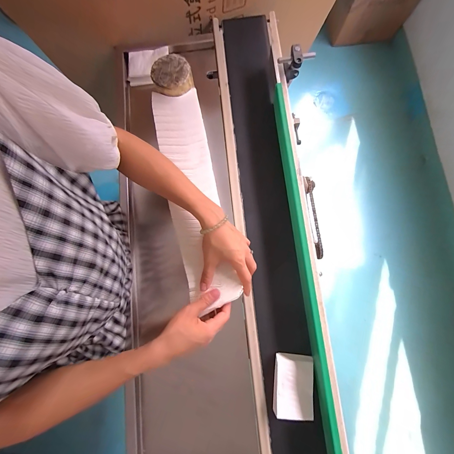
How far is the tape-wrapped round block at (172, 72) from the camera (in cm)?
48.2
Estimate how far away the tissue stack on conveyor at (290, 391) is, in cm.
43.9
